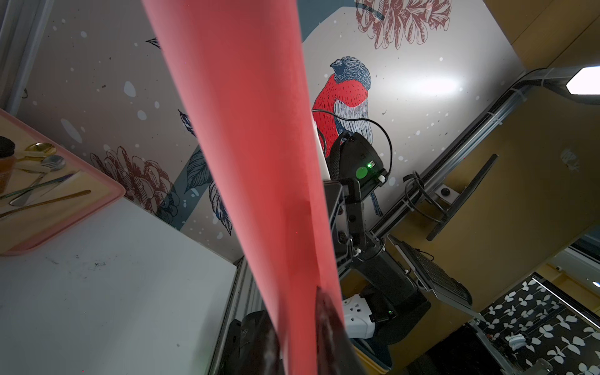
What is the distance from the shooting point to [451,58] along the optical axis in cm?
54.9

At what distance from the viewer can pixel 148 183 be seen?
62.8 cm

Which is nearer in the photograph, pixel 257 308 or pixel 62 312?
pixel 62 312

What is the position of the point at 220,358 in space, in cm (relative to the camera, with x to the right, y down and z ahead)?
(-16.5, 34.6, 44.4)

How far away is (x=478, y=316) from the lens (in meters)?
0.686

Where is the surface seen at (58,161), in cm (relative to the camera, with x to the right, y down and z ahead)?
(-57.8, -4.9, 50.6)

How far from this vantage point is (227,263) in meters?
0.651

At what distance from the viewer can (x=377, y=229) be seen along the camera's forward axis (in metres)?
0.691

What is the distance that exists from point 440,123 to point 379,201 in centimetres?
27.0

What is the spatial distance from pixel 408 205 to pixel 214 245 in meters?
0.638

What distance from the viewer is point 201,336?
0.454 m

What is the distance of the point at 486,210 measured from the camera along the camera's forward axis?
771mm

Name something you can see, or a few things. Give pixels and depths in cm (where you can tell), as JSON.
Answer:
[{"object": "ceiling lamp", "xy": [584, 82]}, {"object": "pink paper", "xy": [253, 162]}, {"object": "wall", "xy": [434, 85], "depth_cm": 56.9}]

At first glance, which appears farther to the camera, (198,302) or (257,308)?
(257,308)

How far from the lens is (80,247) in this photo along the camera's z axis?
0.425 m

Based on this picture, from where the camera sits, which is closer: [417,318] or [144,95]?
[417,318]

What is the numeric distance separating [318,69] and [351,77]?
9.0 centimetres

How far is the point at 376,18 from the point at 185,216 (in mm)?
744
